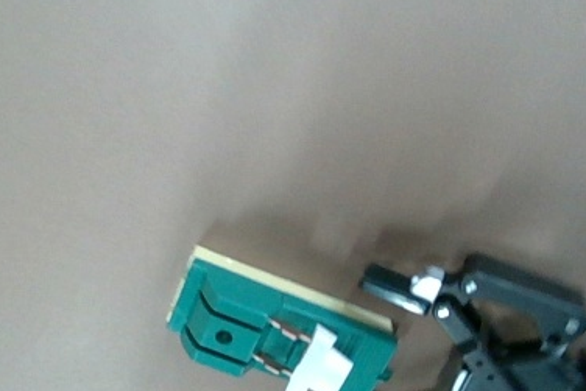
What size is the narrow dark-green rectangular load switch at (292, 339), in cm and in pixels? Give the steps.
Actual size: about 12.2 cm
Endpoints: (178, 296), (389, 376)
Apparent size = sqrt((389 - 178)^2 + (376 - 296)^2) = 226 px
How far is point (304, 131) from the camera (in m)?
0.304
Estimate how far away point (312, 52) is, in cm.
29.0
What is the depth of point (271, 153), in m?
0.309
